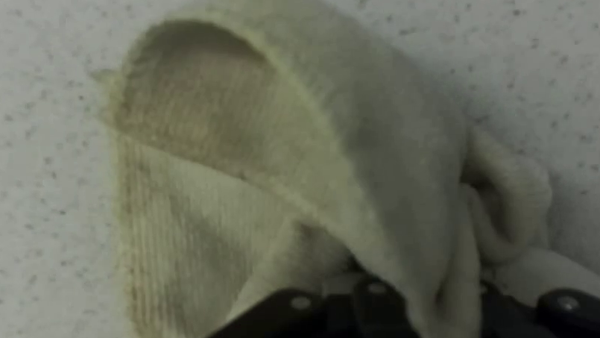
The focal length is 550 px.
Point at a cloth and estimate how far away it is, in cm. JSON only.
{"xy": [309, 170], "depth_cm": 14.5}
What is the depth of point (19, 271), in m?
0.177
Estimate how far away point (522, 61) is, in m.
0.159
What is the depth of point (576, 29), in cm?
15.7
